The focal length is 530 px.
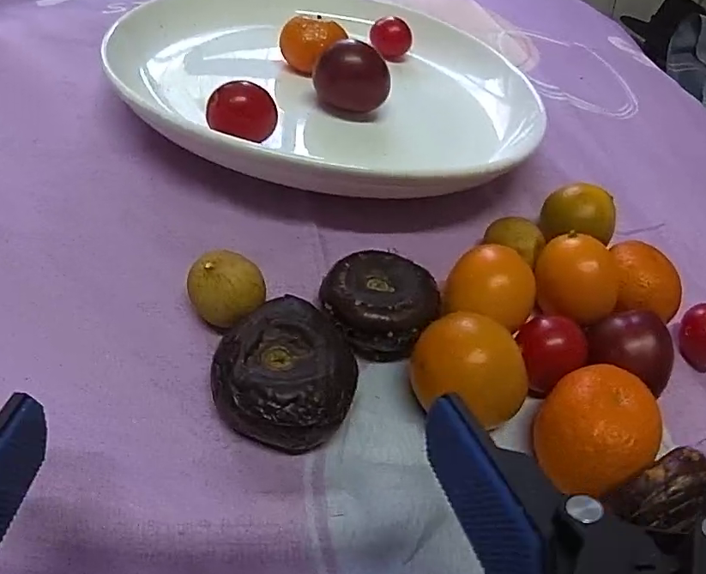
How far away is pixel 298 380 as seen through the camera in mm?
149

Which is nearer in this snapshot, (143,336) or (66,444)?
(66,444)

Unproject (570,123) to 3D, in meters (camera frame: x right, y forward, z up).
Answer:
(0.166, 0.356, 0.115)

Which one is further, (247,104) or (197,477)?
(247,104)

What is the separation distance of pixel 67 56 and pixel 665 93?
0.55 meters

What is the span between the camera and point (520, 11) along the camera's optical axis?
50.4 cm

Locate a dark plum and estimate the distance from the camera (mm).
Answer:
(351, 75), 254 mm

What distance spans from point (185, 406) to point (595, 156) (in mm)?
312

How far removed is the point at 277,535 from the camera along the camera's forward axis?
13.5 cm

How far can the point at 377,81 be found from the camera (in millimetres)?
260

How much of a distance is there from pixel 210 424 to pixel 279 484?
28mm

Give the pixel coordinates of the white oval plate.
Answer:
[499, 142]

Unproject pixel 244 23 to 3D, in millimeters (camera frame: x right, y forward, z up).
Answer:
(-70, 334, 186)

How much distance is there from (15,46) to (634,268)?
38.4cm

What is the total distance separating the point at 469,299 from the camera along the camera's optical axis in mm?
182

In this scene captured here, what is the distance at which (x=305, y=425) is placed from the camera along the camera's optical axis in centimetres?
14.4

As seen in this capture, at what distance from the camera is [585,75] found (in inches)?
16.71

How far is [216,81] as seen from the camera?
0.28 m

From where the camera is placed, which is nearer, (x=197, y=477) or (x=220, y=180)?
(x=197, y=477)
